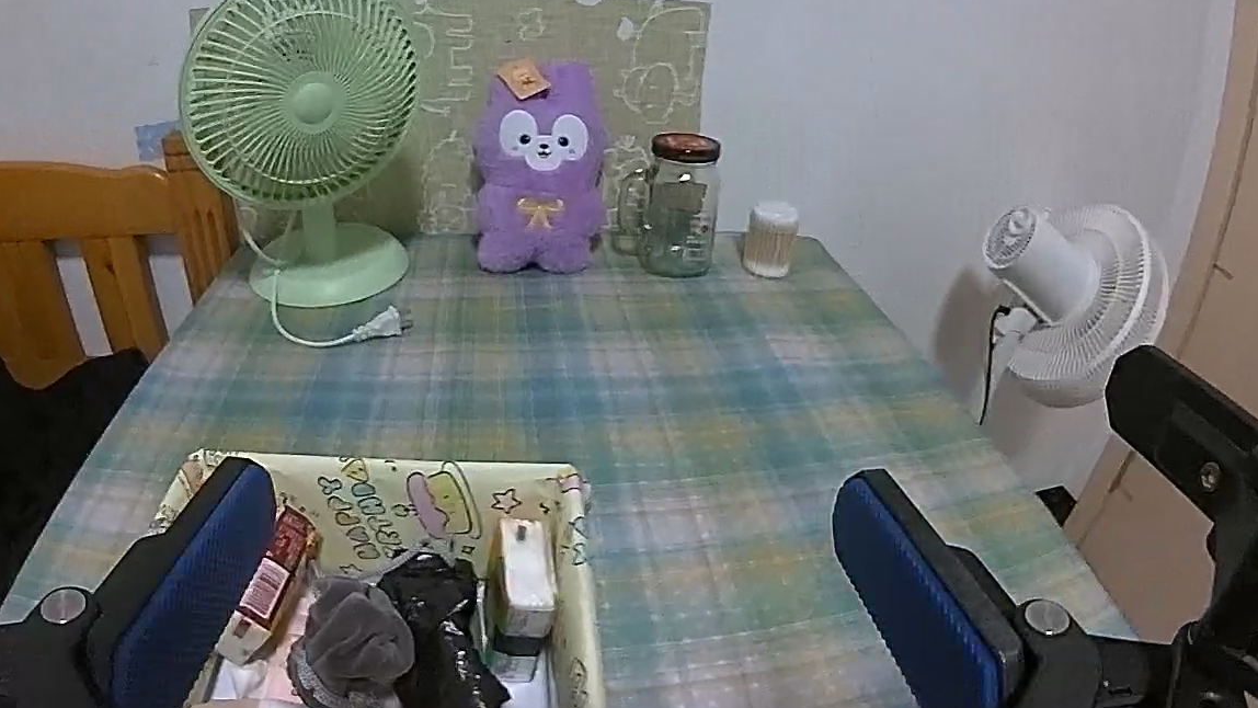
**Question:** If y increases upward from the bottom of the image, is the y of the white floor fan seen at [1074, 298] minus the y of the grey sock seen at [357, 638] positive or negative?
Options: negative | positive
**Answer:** positive

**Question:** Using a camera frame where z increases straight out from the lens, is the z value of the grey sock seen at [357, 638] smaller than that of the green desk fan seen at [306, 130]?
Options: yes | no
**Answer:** yes

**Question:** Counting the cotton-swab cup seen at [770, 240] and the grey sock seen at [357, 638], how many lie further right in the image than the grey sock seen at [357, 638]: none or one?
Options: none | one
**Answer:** one

